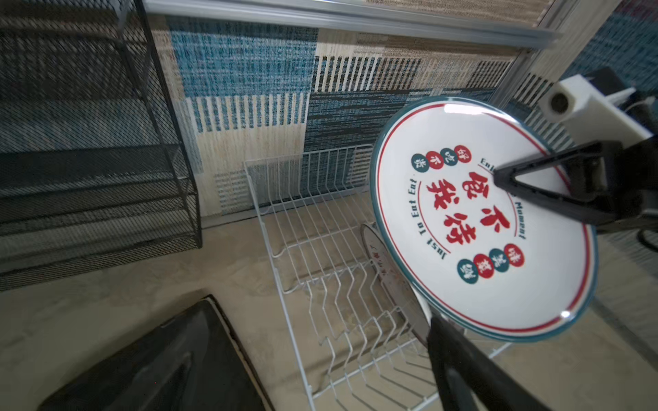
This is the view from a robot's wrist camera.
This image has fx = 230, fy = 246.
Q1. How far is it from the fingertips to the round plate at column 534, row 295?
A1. 19.2 cm

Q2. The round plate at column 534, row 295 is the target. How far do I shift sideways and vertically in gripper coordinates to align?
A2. right: 17.2 cm, then down: 5.6 cm

